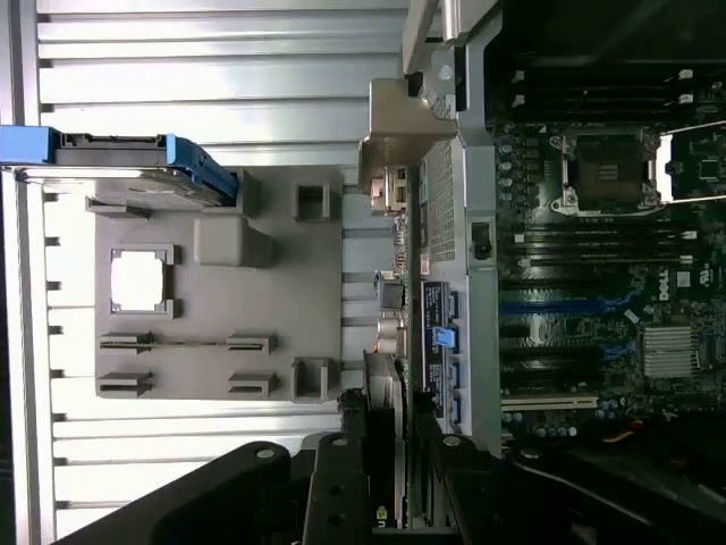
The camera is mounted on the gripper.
I'd like the distance from the camera to the spot at (220, 101). Answer in cm. The depth is 40.3 cm.
Compute the depth of the spot at (142, 372) in camera coordinates. Answer in cm. Around 39.2 cm.
What is the depth value of the spot at (653, 278) (cm)? 38.9 cm.
How far into the scene is the spot at (614, 335), counting from the camera (cm)? 39.0 cm or so.
Need depth of the spot at (690, 89) from the camera. Answer in cm. Somewhere near 37.4 cm.
Distance of the spot at (248, 282) relative to the spot at (653, 278) (cm)? Looks like 35.7 cm.
Estimate the real-world distance between the spot at (614, 335) and the spot at (220, 101). Answer in cm. I'd say 40.9 cm.
